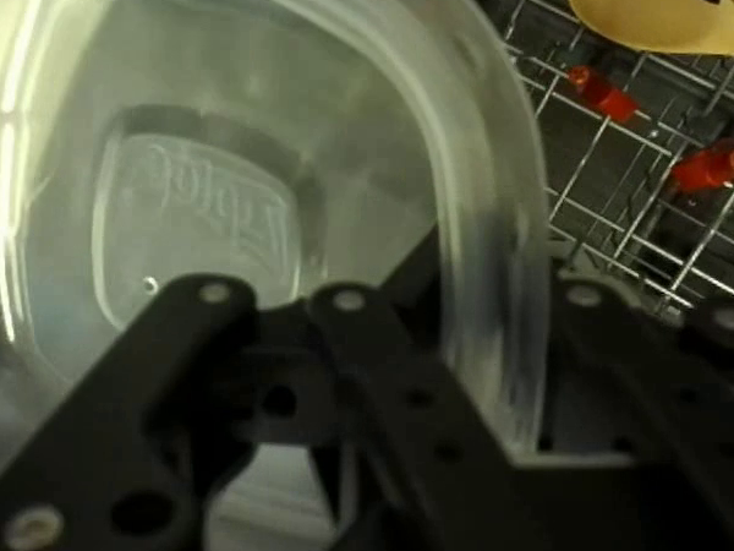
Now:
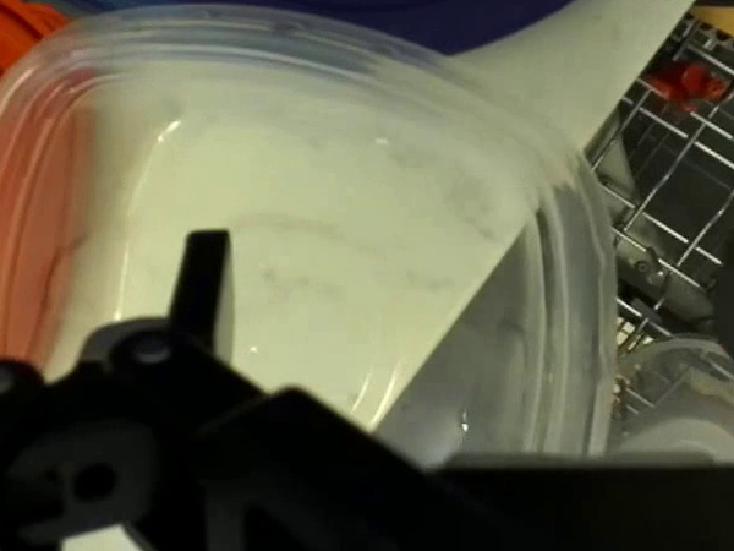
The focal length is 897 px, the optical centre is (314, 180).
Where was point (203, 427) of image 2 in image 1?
on the gripper
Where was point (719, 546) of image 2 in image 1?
on the gripper
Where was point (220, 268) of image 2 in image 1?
on the gripper
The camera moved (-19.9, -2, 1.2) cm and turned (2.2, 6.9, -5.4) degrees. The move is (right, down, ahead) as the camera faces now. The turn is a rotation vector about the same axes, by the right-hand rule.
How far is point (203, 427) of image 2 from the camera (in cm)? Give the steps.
Match in image 1: it moves with the camera, so can't triangulate
Estimated depth ≈ 9.7 cm
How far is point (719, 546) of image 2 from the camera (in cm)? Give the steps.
Match in image 1: it moves with the camera, so can't triangulate
Estimated depth ≈ 8.5 cm
